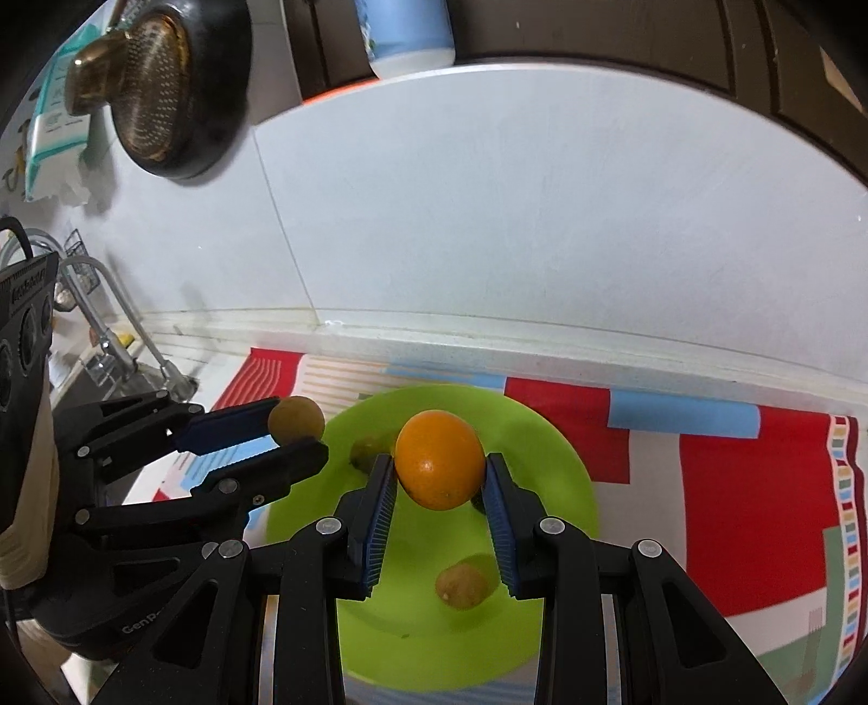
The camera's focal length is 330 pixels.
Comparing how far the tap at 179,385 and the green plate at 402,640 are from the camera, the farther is the tap.
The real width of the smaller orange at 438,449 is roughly 3.0 cm.
